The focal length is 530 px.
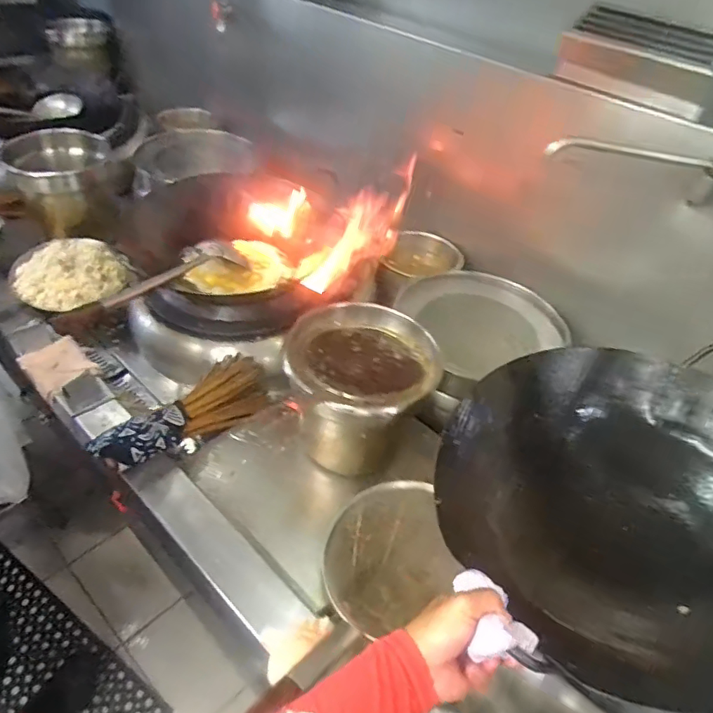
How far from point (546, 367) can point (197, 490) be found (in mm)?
540

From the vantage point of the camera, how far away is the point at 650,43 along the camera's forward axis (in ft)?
2.91

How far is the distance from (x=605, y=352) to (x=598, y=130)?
0.47m

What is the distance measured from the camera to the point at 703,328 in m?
1.00

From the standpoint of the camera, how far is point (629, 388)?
744 millimetres

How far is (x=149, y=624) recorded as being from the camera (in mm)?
1456

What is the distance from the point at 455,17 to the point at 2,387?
1643 mm

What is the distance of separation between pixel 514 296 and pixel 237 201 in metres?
0.69

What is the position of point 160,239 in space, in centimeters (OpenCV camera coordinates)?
(-42.8, -25.3, 116.9)

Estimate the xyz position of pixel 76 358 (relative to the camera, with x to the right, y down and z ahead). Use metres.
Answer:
(-0.523, 0.005, 0.976)

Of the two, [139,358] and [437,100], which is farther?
[437,100]

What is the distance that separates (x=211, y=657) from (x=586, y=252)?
1724mm

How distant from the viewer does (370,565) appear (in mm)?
763

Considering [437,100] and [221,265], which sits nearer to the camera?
[221,265]

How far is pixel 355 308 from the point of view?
2.783 ft

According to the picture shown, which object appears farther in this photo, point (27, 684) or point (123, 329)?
point (27, 684)

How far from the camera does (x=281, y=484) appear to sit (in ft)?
2.83

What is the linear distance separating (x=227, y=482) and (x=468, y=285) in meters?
0.59

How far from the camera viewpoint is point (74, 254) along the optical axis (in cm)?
114.0

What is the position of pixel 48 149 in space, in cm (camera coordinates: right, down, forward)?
(-72.1, -48.1, 126.2)

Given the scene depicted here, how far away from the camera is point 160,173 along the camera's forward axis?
1563mm

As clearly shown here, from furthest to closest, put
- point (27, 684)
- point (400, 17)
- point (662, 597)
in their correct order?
point (400, 17) → point (27, 684) → point (662, 597)

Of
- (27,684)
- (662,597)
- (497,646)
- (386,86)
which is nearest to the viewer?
(497,646)
